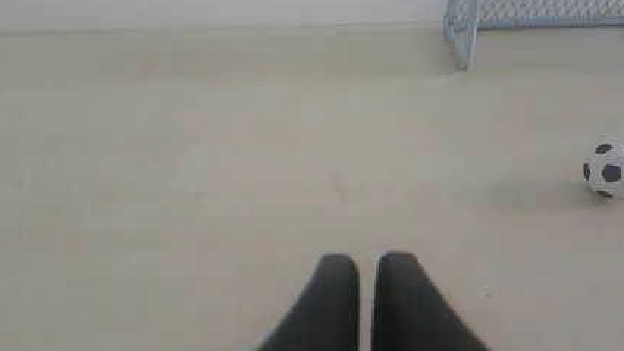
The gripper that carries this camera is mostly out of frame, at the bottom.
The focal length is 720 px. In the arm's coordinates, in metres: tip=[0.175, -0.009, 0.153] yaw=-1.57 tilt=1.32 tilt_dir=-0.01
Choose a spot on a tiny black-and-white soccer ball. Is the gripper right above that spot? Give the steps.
Tiny black-and-white soccer ball: at (612, 169)
Going straight down, the gripper lands: below the image
Offset right in the image ≈ 0.153 m
Offset up in the image ≈ 0.277 m
Image right, in the arm's axes = (cos(yaw), sin(yaw)) = (cos(-1.57), sin(-1.57)) = (0.001, -1.000)
Image up, in the arm's axes = (-sin(yaw), cos(yaw)) = (1.000, 0.001)
Move = offset right × image right + offset up × image up = 0.153 × (0.001, -1.000) + 0.277 × (1.000, 0.001) = (0.277, -0.153) m
Target = tip + move = (0.175, -0.009) + (0.277, -0.153) = (0.452, -0.162) m
Distance to move = √(0.277² + (-0.153)²) = 0.316 m
Lined up (within 0.02 m)? 0.316 ≥ 0.02, so no
